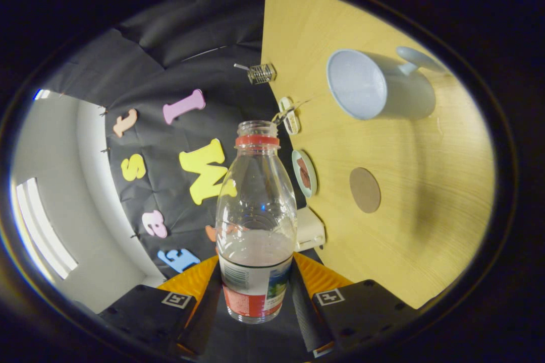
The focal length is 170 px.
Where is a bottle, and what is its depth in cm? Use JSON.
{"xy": [256, 209], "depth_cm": 9.8}
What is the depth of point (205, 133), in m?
0.846
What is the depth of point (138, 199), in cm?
106.5
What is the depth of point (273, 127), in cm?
10.7
